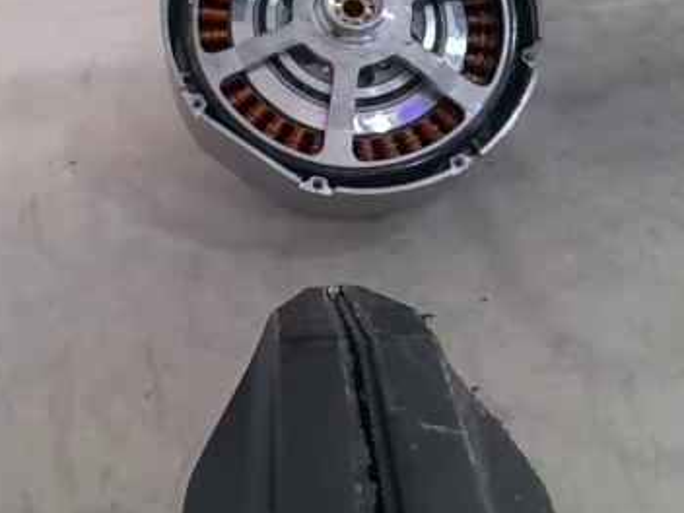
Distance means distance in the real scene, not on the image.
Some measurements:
d(the spot at (4,113), the spot at (107,391)): 106 millimeters
true distance the spot at (644,212) to the spot at (226,453): 162 millimeters
direct distance the spot at (41,292)–the spot at (632,8): 222 millimeters
the spot at (644,212) distance from lens: 203 millimeters
the spot at (226,453) vs the spot at (41,292) closest: the spot at (226,453)
the spot at (632,8) camera range: 276 millimeters
